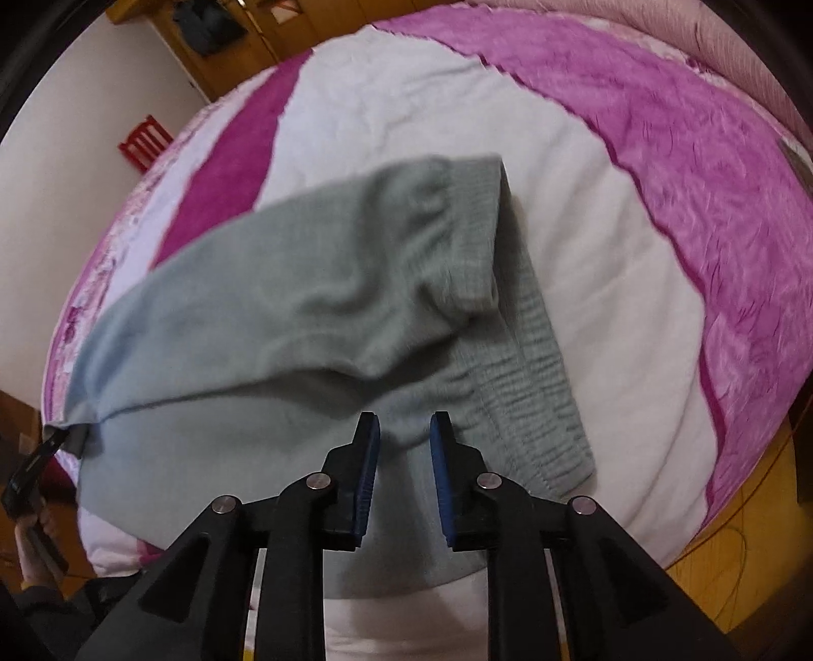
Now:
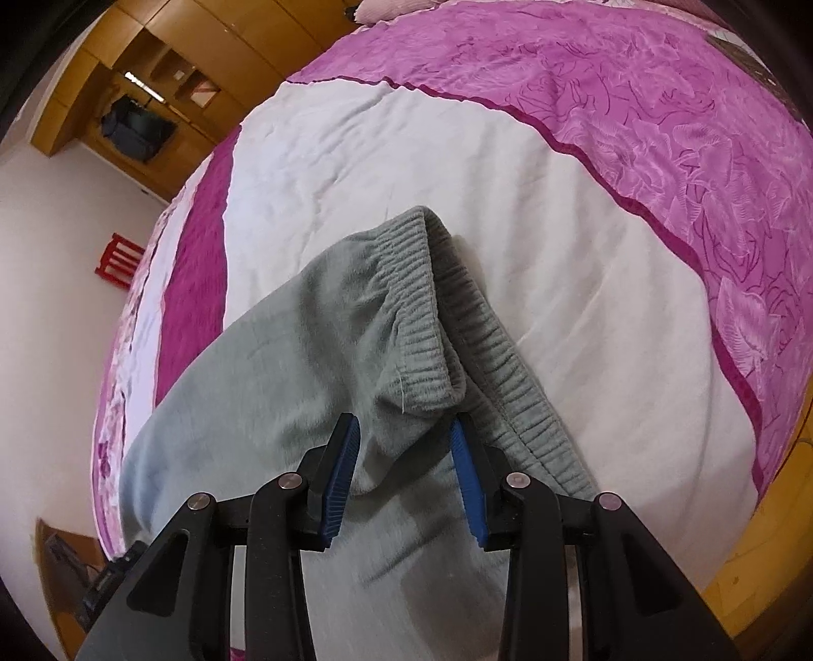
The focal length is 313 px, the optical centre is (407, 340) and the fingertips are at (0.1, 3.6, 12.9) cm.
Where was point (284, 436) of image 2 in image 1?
[302, 306]
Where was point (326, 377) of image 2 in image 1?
[366, 263]
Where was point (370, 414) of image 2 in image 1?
[401, 305]
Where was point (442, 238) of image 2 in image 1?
[505, 189]
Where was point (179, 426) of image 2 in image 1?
[177, 290]
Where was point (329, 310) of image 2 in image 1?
[387, 207]
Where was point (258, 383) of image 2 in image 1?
[287, 257]
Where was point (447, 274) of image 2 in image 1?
[503, 215]
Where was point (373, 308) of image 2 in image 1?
[431, 217]
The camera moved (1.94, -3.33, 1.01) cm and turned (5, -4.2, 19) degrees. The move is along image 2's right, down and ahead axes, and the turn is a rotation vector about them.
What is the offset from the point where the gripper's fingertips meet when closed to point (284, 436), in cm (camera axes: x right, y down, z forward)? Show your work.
In image 1: (302, 306)
Lens distortion: too large to triangulate
Depth by eye ≈ 14.8 cm
Right of the camera ≈ -6.4 cm
Down from the camera ≈ 5.0 cm
Offset = (right, down, depth) - fingertips = (-6.4, 5.0, 14.8) - (0.1, 3.6, 12.9) = (-6.5, 1.4, 1.9) cm
Would closing now pinch that exact spot? no
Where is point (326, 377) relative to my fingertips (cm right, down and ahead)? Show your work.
In image 1: (366, 263)
Lens distortion: small
Corrected for the turn = (366, 263) rotated by (-5, 4.2, -19) degrees = (371, 305)
Disparity in y = 305 - 377 = -72 px
Pixels from centre = 305 - 340 = -35 px
Depth = (focal length × move down - pixels from centre × move ahead) / disparity = (313 × (-3.33) - (-35) × 1.01) / (-72) = (-1042.29 - (-35.35)) / (-72) = -1006.94 / (-72) = 14.0 cm
Right of the camera = (x - centre x) × depth / focal length = (326 - 407) × 14.0 / 313 = -3.6 cm
Down from the camera = (y - centre y) × depth / focal length = (377 - 340) × 14.0 / 313 = 1.7 cm
Offset = (right, down, depth) - fingertips = (-3.6, 1.7, 14.0) - (0.1, 3.6, 12.9) = (-3.7, -1.9, 1.1) cm
Would closing now pinch that exact spot? maybe
